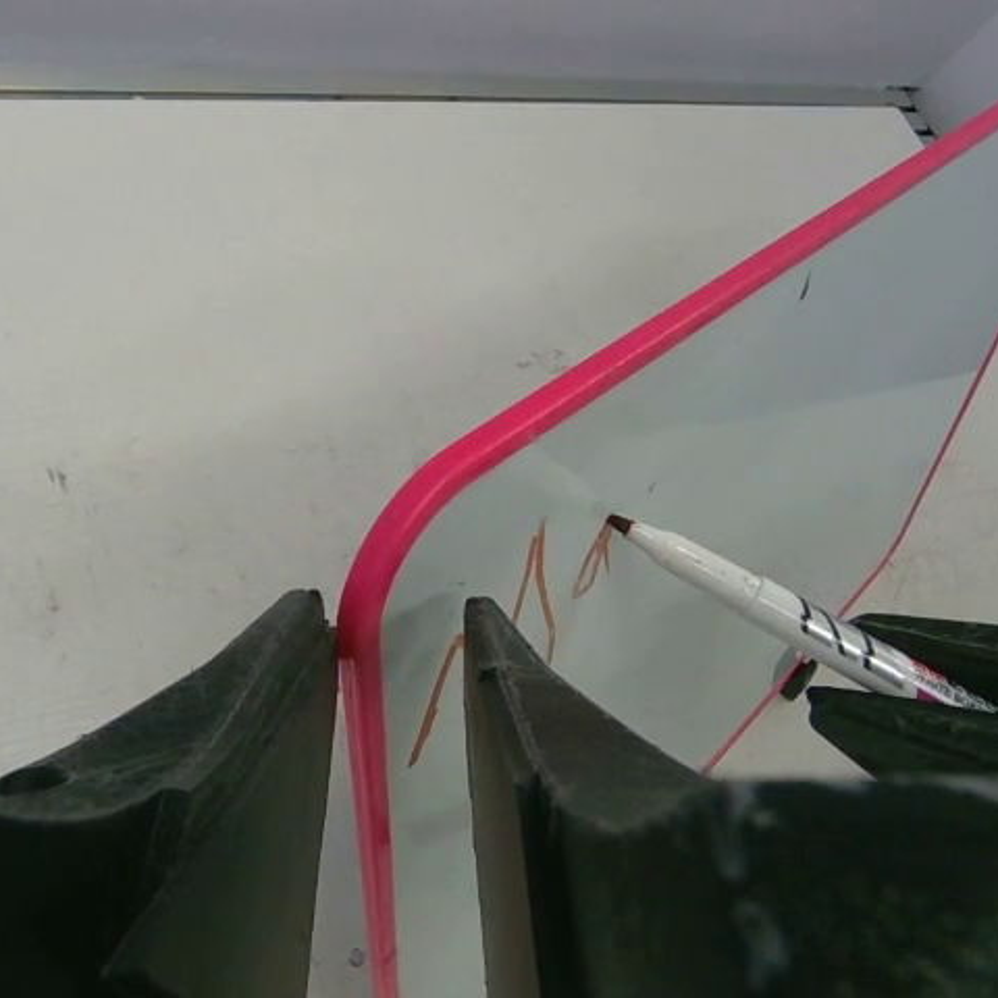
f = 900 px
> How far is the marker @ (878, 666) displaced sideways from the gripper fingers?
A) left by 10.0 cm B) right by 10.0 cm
B)
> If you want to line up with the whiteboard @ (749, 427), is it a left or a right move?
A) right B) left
A)
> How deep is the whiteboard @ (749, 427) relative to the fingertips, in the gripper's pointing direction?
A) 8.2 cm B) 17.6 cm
A)
